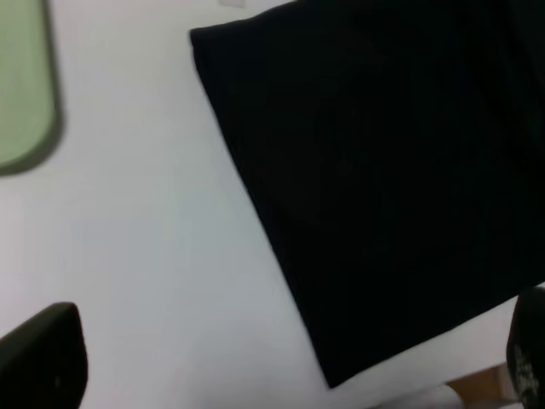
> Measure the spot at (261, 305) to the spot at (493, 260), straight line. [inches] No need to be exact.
Best guess: 7 inches.
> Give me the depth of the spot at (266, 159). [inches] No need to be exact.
That's 13 inches.
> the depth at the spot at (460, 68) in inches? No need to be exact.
Estimated at 15 inches.
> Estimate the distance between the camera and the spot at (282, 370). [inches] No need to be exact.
Close to 12 inches.
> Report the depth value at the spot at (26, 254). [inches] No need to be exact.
I'd estimate 11 inches.
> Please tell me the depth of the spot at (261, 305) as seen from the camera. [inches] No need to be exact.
12 inches from the camera.
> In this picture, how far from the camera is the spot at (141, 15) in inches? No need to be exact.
Looks like 13 inches.
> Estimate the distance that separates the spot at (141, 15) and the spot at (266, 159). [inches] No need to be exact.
Around 5 inches, point to point.
